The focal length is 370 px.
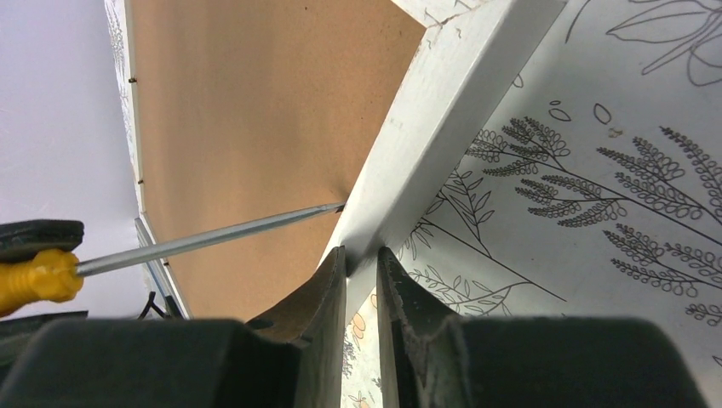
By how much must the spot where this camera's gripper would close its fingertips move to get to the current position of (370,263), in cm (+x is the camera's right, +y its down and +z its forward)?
(0.3, 0.4, -0.2)

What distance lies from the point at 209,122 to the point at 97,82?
470 mm

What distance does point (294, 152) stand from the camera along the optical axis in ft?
0.601

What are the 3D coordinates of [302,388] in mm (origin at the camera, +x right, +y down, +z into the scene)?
(-9, 27, 55)

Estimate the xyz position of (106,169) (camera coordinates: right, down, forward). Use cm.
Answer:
(-46.3, -7.0, 65.5)

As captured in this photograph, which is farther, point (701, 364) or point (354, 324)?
point (354, 324)

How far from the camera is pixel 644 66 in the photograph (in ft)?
0.274

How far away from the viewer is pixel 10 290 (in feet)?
0.341

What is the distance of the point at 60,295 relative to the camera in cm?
10.9

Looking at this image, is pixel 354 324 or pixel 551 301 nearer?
pixel 551 301

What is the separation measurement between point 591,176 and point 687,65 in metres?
0.031

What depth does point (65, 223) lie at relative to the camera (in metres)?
0.114

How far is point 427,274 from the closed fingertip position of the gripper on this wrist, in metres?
0.028

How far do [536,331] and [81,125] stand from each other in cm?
74.7

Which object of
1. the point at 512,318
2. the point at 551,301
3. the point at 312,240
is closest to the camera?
the point at 512,318

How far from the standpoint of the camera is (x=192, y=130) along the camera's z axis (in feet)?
0.928

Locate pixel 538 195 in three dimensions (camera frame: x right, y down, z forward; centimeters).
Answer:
(5.2, -0.4, 10.9)

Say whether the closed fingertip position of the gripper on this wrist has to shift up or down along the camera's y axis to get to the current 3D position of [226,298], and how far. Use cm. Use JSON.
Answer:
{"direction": "down", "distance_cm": 6.2}

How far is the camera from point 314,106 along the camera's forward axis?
163 mm

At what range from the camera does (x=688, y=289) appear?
0.285 ft

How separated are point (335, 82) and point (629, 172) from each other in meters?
0.105

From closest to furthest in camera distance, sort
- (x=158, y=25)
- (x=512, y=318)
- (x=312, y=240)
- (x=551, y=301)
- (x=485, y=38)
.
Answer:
(x=512, y=318), (x=485, y=38), (x=551, y=301), (x=312, y=240), (x=158, y=25)

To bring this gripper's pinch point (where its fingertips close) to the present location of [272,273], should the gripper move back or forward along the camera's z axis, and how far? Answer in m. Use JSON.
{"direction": "forward", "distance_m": 0.085}

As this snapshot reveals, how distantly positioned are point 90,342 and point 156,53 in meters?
0.361

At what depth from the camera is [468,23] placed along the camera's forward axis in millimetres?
88

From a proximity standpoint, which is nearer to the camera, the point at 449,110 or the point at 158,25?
the point at 449,110

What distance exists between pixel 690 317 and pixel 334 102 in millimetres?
132
